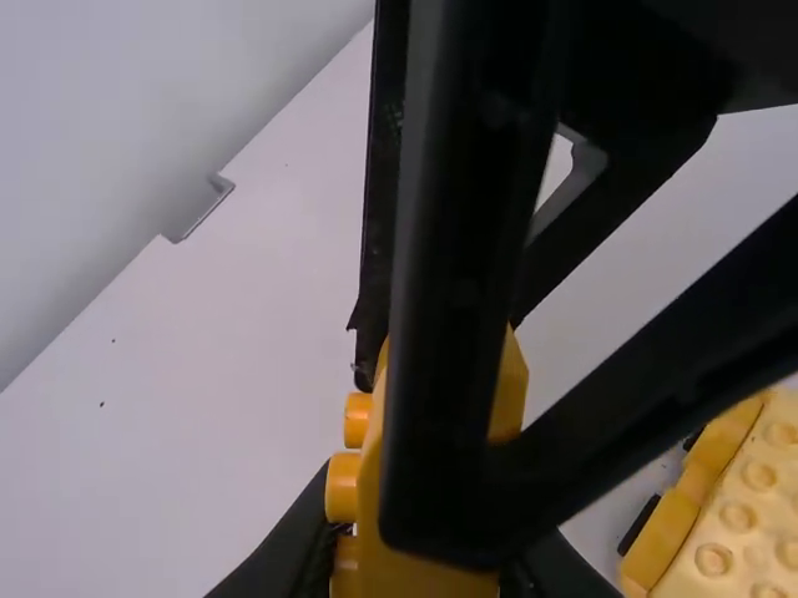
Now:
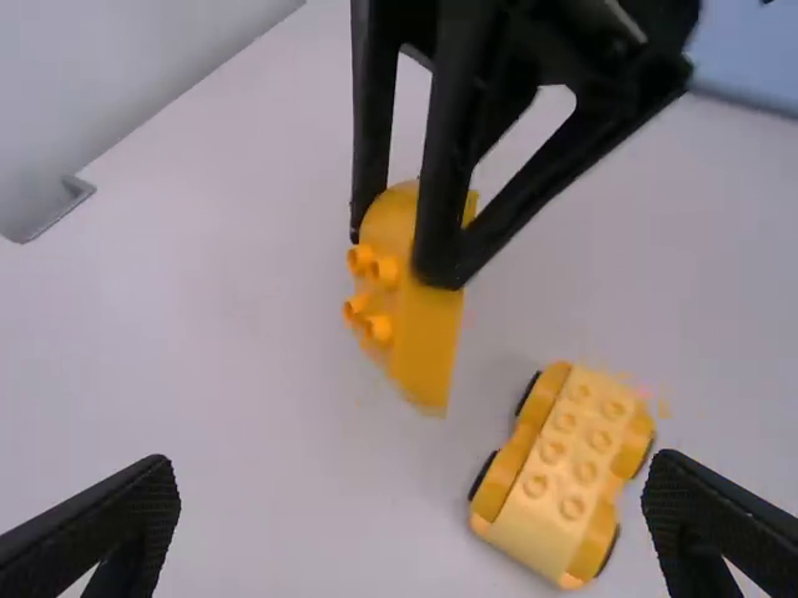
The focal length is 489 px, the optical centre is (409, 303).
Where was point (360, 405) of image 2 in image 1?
hidden
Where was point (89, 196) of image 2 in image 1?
[229, 192]
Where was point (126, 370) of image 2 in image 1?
[258, 368]
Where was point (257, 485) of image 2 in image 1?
hidden
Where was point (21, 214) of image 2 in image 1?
[178, 214]
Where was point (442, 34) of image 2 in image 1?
moved
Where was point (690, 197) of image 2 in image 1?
out of view
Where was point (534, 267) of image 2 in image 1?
[711, 252]
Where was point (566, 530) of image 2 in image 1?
out of view
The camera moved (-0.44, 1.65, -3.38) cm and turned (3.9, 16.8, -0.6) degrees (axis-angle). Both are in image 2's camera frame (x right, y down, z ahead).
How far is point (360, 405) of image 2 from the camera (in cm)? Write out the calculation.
In image 1: hidden, so can't triangulate
Estimated depth ≈ 26.2 cm
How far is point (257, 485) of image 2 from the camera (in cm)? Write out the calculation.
In image 1: hidden, so can't triangulate
Estimated depth ≈ 24.0 cm
